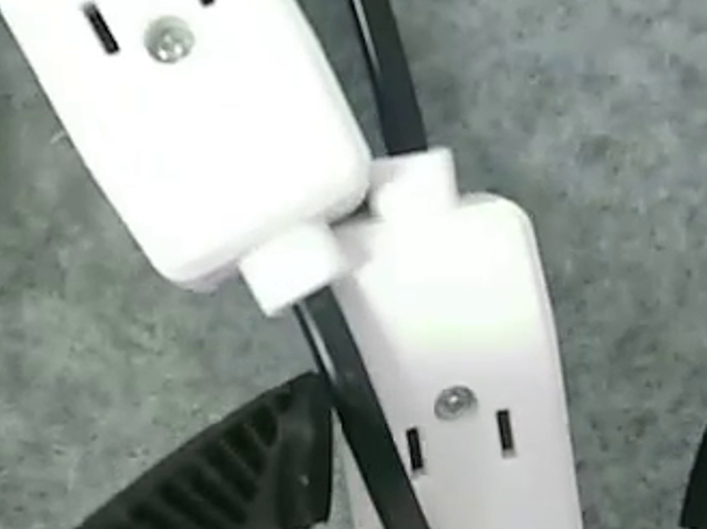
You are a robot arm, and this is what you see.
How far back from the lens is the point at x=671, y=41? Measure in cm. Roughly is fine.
13
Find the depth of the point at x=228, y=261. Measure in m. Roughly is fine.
0.12
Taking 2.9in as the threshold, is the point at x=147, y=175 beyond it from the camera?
yes
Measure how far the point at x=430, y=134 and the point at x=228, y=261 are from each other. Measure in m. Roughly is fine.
0.04
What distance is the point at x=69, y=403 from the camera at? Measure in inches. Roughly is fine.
5
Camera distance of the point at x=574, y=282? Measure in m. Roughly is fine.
0.14
